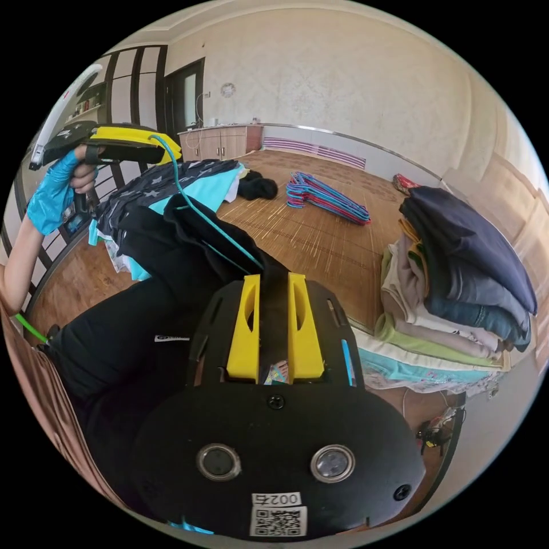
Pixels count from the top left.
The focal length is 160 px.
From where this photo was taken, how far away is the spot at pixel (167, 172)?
70.1 centimeters
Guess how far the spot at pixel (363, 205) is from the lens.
81.8 centimeters
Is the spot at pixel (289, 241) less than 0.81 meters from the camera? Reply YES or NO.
YES
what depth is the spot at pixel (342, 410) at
4.0 centimeters
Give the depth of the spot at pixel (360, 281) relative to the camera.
42.3 centimeters
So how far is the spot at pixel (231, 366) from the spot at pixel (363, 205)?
104.1 centimeters
